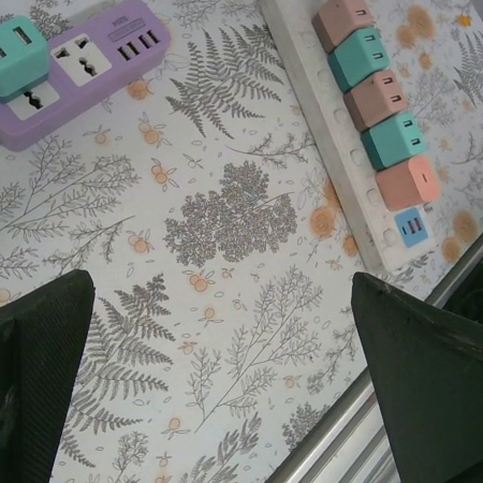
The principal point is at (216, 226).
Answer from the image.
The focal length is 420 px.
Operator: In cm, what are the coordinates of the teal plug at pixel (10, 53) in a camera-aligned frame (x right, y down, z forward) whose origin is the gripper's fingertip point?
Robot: (-12.7, -12.4, 10.5)
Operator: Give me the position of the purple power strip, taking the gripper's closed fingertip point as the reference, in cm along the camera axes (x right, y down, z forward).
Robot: (-7.4, -17.5, 18.8)
